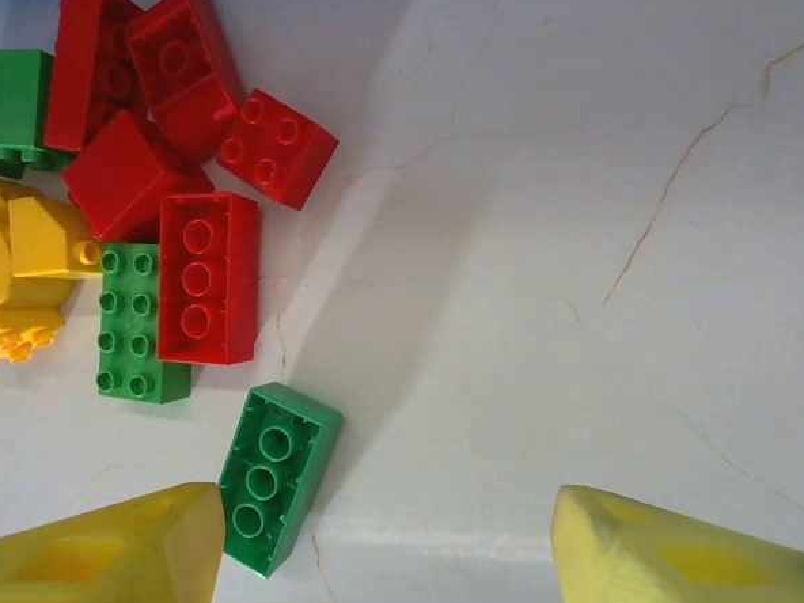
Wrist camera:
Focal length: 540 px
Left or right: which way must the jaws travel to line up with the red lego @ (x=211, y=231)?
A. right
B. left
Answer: B
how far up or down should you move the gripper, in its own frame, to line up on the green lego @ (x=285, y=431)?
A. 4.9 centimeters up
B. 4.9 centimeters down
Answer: B
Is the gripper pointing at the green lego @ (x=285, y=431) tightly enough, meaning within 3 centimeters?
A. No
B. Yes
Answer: A
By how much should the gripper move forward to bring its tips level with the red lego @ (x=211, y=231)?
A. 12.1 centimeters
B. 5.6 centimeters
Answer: A
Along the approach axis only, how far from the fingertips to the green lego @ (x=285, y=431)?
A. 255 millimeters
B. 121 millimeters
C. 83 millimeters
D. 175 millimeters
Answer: C
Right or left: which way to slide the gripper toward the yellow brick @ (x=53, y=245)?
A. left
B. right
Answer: A
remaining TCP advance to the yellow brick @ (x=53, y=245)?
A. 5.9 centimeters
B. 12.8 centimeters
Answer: B
